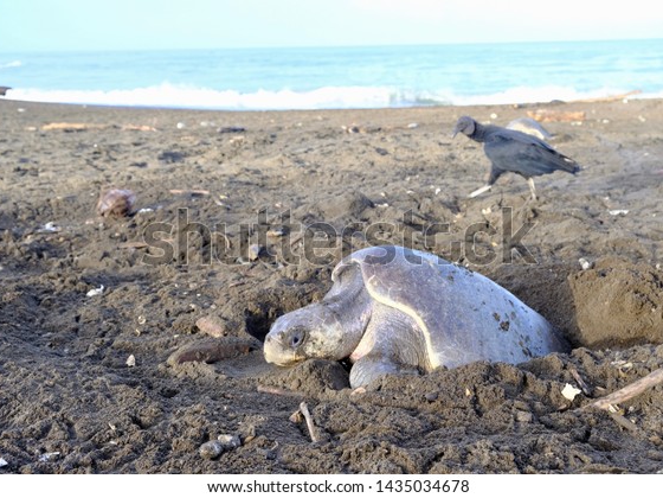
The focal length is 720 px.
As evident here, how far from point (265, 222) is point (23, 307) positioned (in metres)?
1.98

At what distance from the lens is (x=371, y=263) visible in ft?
10.5

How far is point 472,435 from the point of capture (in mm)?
2326

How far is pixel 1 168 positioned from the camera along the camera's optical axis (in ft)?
24.6

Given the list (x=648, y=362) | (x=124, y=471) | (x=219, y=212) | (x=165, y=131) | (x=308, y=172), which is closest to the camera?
(x=124, y=471)

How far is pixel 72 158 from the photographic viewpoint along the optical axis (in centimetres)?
824

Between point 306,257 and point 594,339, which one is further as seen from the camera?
point 306,257

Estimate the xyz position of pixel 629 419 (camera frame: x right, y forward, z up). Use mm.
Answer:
(1014, 2429, -578)

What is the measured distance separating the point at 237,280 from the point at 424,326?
5.27ft

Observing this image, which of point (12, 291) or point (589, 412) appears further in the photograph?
point (12, 291)

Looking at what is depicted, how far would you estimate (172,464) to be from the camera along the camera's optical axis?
2.23 metres

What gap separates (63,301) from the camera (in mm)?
4013

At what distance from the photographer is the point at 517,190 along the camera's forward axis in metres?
6.40

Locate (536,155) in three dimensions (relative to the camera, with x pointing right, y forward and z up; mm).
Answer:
(1574, 5473, 712)

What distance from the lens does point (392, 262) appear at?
3193 mm

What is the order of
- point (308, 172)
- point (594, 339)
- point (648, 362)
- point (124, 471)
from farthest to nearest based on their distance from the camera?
point (308, 172) → point (594, 339) → point (648, 362) → point (124, 471)

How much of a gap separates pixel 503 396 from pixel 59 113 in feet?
40.0

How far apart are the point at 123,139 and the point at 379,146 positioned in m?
3.62

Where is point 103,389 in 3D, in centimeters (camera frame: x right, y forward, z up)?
(-89, 281, -55)

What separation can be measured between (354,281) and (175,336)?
0.95m

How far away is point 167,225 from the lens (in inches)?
205

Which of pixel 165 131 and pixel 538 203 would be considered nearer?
pixel 538 203

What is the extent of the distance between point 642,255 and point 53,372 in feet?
11.5
